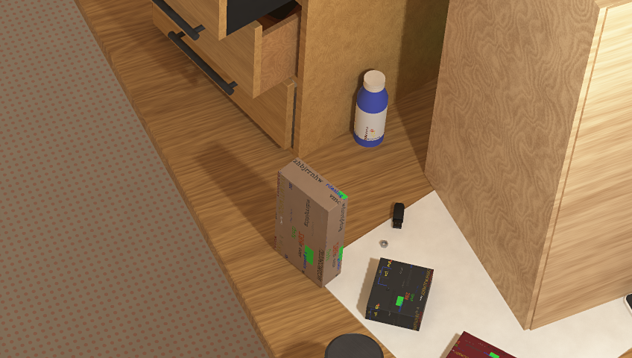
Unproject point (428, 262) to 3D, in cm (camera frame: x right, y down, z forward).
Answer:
(15.3, 11.3, 251.1)

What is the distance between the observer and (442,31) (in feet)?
8.716

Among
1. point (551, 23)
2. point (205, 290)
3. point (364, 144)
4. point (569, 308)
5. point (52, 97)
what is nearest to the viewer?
point (551, 23)

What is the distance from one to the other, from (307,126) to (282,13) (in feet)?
0.529

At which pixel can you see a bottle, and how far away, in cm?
(371, 110), 257.9 cm

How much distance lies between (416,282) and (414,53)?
1.215ft

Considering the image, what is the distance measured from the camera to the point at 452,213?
2556mm

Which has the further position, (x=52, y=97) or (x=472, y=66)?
(x=52, y=97)

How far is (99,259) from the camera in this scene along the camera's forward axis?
3585 mm

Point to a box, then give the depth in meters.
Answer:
(399, 294), 2.437 meters

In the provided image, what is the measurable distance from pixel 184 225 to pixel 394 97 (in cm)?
105.2

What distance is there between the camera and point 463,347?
2390 millimetres

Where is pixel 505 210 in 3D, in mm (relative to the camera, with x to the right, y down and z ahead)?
(245, 41, 2382)

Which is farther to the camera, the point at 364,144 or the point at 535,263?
the point at 364,144

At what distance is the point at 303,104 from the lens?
2529 millimetres

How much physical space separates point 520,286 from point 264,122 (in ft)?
1.497

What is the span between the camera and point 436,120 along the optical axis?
2.508 meters

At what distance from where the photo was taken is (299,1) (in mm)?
2393

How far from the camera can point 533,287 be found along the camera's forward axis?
237.2 cm
